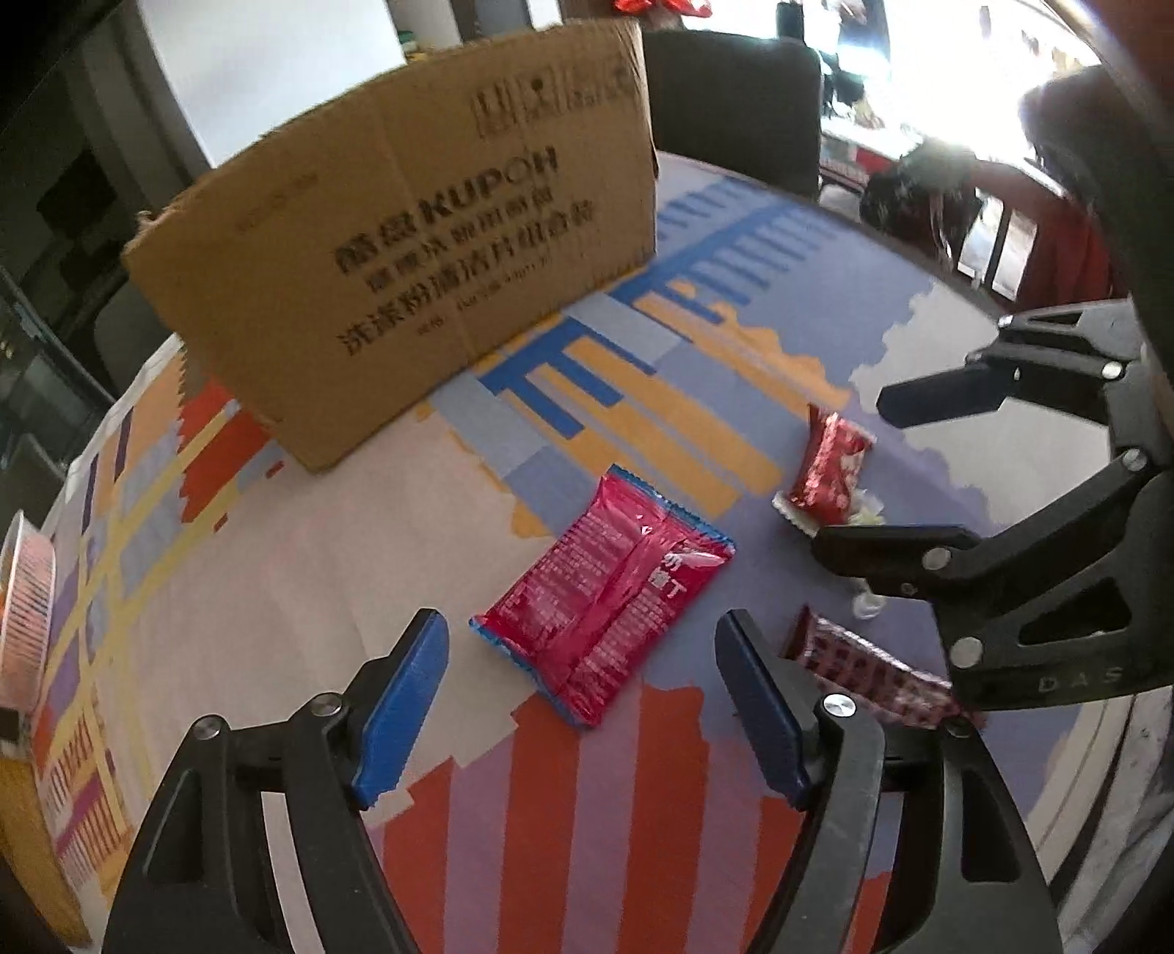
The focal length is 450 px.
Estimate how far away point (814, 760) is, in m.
0.062
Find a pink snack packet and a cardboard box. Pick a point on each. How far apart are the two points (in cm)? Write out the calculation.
Pink snack packet: at (588, 610), depth ≈ 13.9 cm
Cardboard box: at (405, 227), depth ≈ 14.2 cm
Gap in the image plane ≈ 15.7 cm
Depth gap = 14.2 − 13.9 = 0.3 cm
Straight-line distance = √(gap in the image plane² + depth gap²) = √(15.7² + 0.3²) = 15.7 cm
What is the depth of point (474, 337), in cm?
20.7
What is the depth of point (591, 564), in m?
0.146
